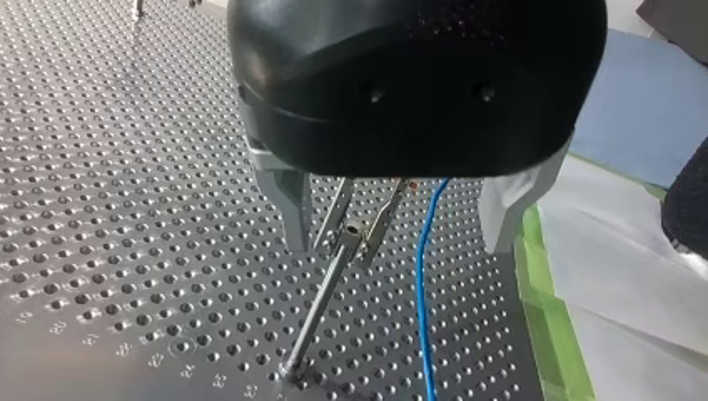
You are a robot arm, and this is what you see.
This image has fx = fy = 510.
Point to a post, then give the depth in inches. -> (x=323, y=304), 11.7 inches
